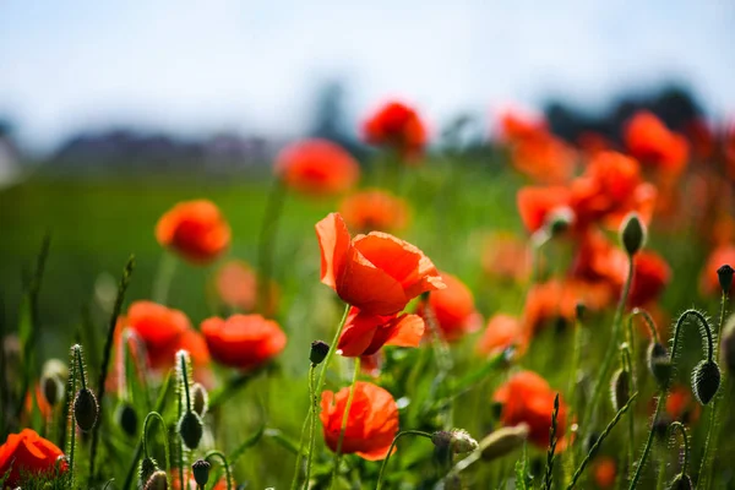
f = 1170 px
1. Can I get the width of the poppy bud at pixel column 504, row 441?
1.2 cm
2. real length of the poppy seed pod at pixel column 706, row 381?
1.9 cm
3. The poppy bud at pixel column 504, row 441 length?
2.4 cm
